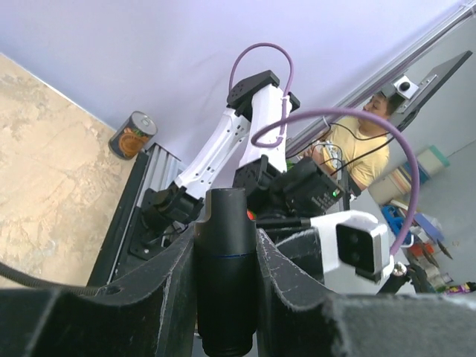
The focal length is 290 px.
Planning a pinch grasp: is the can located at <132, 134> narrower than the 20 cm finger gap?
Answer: Yes.
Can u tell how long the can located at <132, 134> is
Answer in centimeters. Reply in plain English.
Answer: Somewhere around 12.8 cm.
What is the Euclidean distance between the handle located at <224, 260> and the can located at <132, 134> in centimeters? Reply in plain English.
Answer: About 66.2 cm, straight-line.
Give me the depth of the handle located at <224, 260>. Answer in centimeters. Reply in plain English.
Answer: The handle located at <224, 260> sits about 10.6 cm away.
